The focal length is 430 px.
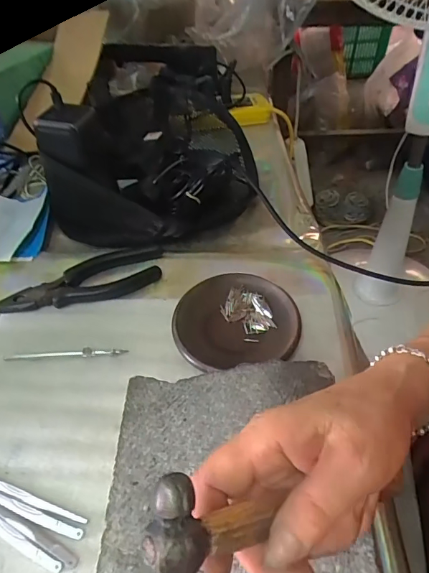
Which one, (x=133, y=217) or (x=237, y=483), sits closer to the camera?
(x=237, y=483)

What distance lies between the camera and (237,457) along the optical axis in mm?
204

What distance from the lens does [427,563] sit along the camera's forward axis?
0.982ft

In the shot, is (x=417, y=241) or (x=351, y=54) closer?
(x=417, y=241)

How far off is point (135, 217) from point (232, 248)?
0.115 m

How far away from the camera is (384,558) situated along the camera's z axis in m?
0.280

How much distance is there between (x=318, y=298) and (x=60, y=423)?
25.8 cm

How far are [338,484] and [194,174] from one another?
397mm

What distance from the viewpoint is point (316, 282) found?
0.446 metres

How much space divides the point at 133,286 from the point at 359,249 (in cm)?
94.0

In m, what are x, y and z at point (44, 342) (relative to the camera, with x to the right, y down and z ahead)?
(-0.157, 0.052, 0.399)

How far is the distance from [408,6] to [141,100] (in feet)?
1.168

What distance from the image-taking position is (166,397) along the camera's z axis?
29.9 cm

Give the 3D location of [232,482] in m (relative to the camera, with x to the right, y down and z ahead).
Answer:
(0.009, 0.092, 0.203)

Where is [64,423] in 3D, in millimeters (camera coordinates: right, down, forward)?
(-120, 109, 346)

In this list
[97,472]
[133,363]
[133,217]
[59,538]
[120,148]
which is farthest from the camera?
[120,148]

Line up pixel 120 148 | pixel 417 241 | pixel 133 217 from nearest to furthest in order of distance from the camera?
pixel 133 217 < pixel 120 148 < pixel 417 241

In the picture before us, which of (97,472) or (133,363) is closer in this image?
(97,472)

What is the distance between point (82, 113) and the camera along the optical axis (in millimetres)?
483

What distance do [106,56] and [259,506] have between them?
0.797 metres

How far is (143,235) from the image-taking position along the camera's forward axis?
19.35 inches

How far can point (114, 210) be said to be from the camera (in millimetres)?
494

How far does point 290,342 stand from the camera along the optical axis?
379 mm
